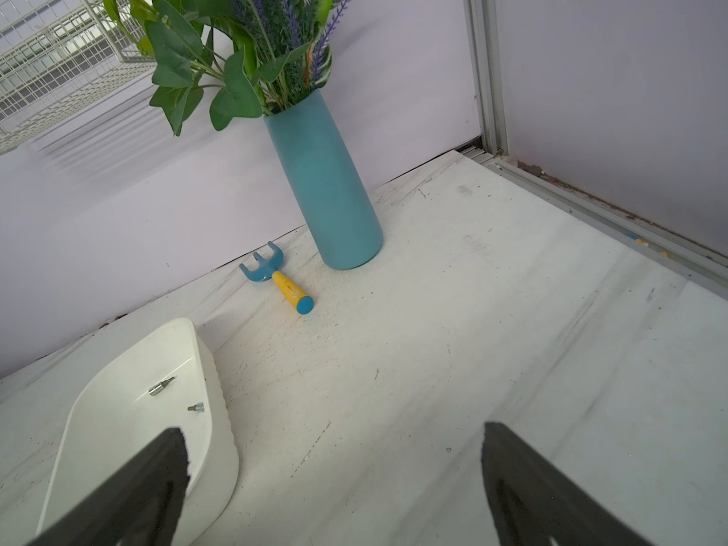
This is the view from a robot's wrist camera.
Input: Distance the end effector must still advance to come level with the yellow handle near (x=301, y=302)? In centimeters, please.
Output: Approx. 28.1 cm.
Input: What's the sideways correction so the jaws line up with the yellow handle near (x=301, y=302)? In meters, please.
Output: It comes to 0.042 m to the left.
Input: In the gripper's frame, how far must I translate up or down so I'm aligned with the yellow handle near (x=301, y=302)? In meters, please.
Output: The gripper should go 0.133 m down.
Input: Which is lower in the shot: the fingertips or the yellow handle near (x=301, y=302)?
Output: In the shot, the fingertips appear lower than the yellow handle near (x=301, y=302).
